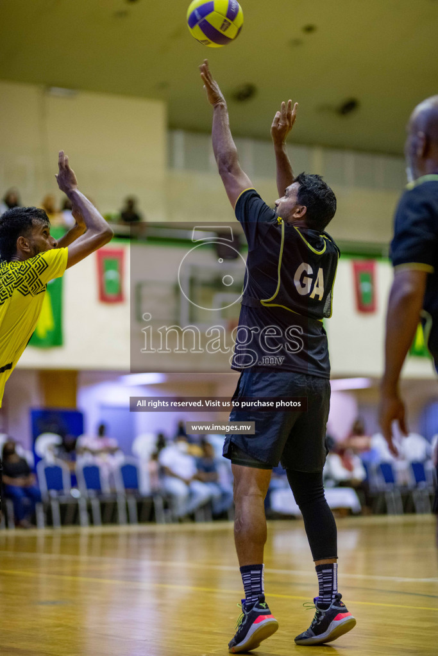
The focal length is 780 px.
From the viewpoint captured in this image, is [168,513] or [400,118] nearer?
[168,513]

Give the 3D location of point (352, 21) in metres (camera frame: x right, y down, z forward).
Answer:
(2.85, -6.56, 16.75)

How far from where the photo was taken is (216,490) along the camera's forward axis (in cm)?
1502

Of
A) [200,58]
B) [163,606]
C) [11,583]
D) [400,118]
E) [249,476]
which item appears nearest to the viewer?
[249,476]

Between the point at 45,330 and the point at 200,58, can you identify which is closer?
the point at 45,330

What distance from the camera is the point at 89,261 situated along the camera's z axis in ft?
49.1

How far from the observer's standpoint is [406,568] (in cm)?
640

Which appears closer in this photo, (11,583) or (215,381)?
(11,583)

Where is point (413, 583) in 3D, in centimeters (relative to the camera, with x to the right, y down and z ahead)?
(133, 175, 536)

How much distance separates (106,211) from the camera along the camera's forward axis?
17562 mm

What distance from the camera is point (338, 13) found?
16.4m

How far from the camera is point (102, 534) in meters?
11.7

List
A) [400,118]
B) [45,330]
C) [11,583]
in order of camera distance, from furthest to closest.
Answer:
[400,118] → [45,330] → [11,583]

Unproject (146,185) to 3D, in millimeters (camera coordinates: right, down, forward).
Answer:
(-1686, -3319, 18234)

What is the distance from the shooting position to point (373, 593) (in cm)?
488

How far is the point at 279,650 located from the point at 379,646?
0.41 m

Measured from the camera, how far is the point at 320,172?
2291 centimetres

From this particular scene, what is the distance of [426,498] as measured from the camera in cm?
1716

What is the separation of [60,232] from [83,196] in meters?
10.6

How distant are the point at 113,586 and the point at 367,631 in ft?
7.30

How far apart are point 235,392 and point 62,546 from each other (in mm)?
6473

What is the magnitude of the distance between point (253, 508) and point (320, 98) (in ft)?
60.9

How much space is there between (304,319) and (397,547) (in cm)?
599
